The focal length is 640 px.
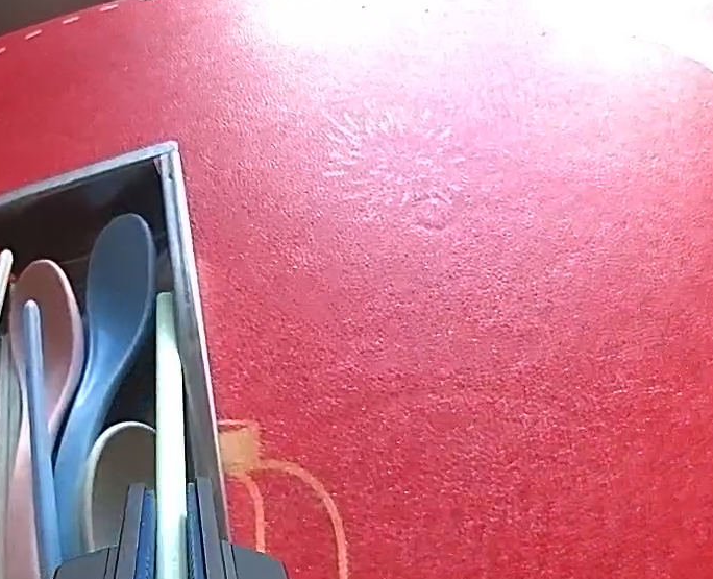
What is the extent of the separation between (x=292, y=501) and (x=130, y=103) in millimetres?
226

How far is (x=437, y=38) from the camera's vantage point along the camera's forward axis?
32.7 centimetres

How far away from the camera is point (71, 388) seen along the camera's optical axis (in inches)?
7.59

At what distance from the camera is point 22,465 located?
17.6cm

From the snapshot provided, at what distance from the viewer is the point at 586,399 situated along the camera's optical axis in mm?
207

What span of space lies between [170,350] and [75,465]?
0.05 metres

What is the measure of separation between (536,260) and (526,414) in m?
0.06

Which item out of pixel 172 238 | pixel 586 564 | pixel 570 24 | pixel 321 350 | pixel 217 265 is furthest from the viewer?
pixel 570 24

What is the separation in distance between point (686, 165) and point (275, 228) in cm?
19.1

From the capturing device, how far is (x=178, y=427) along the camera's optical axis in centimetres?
14.5

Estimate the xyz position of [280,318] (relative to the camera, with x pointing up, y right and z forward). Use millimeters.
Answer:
(-10, -27, 230)

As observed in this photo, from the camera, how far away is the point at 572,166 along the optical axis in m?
0.27

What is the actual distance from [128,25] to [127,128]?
111 millimetres

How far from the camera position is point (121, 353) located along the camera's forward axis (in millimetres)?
202

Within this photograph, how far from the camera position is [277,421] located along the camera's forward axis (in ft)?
0.68

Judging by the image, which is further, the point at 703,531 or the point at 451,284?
the point at 451,284

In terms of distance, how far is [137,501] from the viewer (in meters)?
0.10

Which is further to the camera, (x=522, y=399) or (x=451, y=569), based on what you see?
(x=522, y=399)

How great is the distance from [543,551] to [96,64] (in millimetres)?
338

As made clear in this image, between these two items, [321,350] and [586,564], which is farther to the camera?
[321,350]

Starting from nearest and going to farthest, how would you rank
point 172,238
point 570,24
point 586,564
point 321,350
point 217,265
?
point 586,564 → point 172,238 → point 321,350 → point 217,265 → point 570,24

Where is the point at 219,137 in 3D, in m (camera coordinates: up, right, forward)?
(0.072, -0.061, 0.291)

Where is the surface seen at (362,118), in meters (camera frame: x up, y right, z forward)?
(0.078, 0.005, 0.291)
